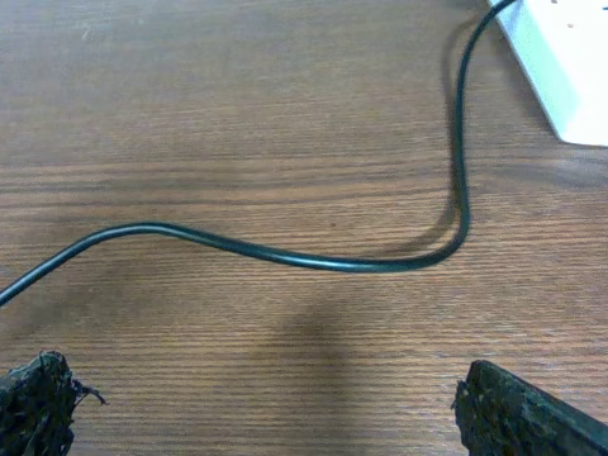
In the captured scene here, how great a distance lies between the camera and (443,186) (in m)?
0.20

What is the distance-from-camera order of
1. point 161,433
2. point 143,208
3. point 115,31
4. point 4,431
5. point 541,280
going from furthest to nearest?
point 115,31 → point 143,208 → point 541,280 → point 161,433 → point 4,431

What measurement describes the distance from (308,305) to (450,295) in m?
0.06

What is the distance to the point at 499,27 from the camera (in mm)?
263

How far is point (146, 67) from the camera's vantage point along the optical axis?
0.26 meters

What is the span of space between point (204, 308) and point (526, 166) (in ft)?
0.53

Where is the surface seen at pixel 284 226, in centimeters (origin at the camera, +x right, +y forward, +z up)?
(-0.9, 18.7, 0.1)

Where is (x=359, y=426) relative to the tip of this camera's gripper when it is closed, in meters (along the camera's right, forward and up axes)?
(0.027, 0.046, -0.033)

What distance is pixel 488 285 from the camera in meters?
0.17

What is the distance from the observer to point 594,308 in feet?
0.53

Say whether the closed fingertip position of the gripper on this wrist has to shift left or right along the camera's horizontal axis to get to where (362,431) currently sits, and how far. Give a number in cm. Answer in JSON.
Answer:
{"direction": "right", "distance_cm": 2.8}

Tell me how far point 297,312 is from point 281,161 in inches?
3.20

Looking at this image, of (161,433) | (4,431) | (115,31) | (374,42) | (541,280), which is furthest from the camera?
(115,31)

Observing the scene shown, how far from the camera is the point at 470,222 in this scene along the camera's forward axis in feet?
0.60

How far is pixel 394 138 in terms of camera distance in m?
0.21

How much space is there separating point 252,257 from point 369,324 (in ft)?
0.18

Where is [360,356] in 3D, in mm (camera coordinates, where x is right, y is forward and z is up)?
(20, 154, -47)

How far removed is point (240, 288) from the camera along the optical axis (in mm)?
170

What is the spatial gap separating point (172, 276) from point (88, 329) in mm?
40

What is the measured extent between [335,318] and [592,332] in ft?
0.30

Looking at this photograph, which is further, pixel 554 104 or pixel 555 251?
pixel 554 104

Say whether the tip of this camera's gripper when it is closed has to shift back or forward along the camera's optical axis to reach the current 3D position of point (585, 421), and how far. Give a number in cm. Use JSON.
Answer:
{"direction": "back", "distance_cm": 2.5}

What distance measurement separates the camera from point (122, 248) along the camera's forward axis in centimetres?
18.2

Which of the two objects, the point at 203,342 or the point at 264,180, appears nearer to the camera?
the point at 203,342

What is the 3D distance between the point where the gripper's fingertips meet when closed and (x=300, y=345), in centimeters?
6.3

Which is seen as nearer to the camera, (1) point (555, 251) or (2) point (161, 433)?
(2) point (161, 433)

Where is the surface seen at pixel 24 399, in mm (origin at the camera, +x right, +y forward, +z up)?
(-53, 74, -33)
